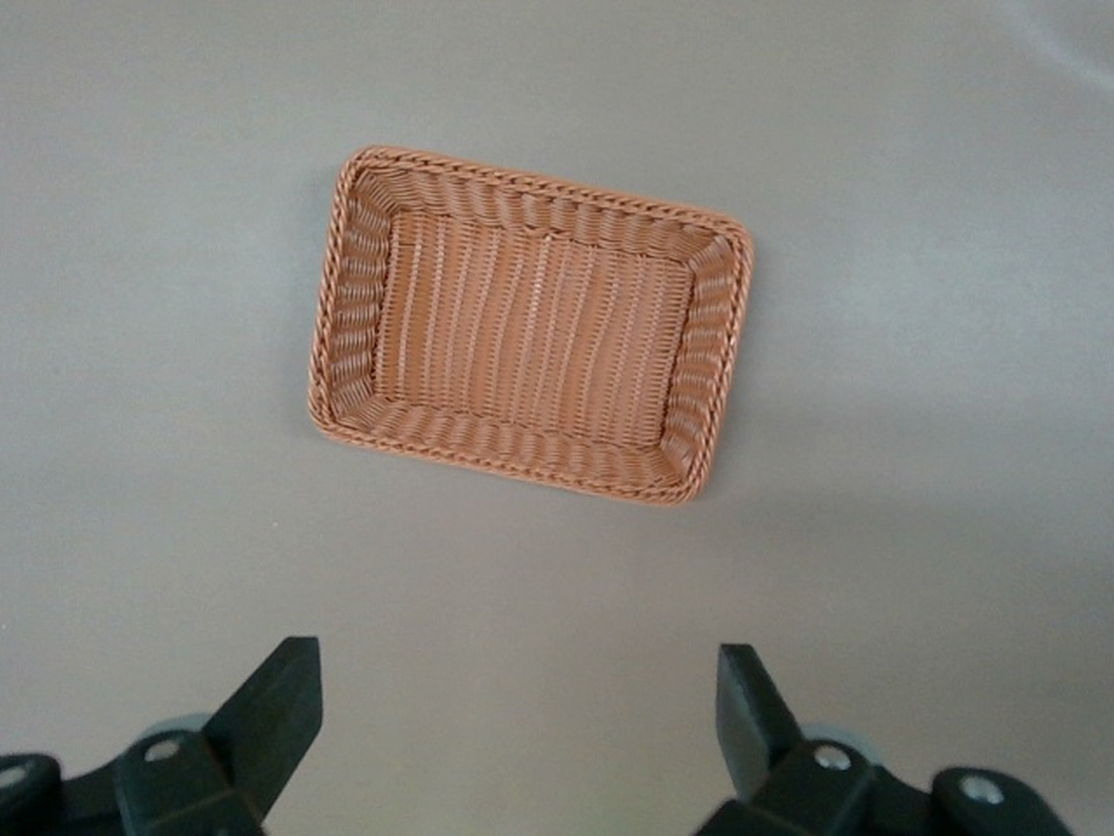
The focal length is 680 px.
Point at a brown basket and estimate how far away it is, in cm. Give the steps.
Position in the image: (538, 188)
Endpoints: (320, 284), (731, 369)
Size in pixels = sqrt((731 - 320)^2 + (369 - 284)^2) = 420 px
Physical size: about 34.6 cm
Distance = focal length * physical size / size in pixels = 680 * 34.6 / 420 = 56.0 cm
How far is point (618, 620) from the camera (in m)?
0.650
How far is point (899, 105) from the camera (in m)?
0.585
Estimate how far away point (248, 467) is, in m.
0.635
